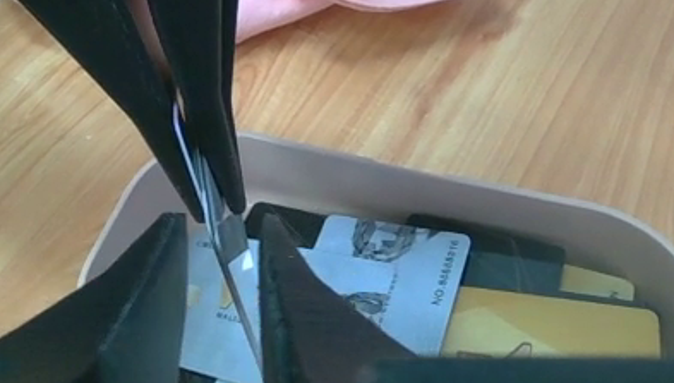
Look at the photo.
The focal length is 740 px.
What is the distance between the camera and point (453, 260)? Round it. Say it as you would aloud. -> ten inches
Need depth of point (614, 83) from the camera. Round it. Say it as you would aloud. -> thirteen inches
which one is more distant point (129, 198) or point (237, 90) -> point (237, 90)
